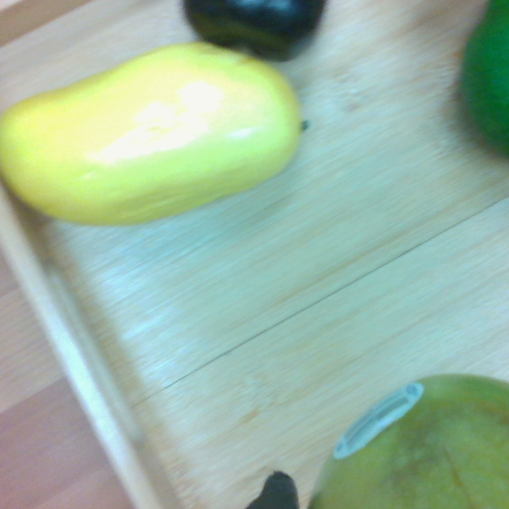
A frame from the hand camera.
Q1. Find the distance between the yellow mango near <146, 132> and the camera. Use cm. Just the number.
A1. 24.5

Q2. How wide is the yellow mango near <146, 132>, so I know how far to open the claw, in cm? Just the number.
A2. 5.7

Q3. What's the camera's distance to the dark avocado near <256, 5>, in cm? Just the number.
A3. 24.9

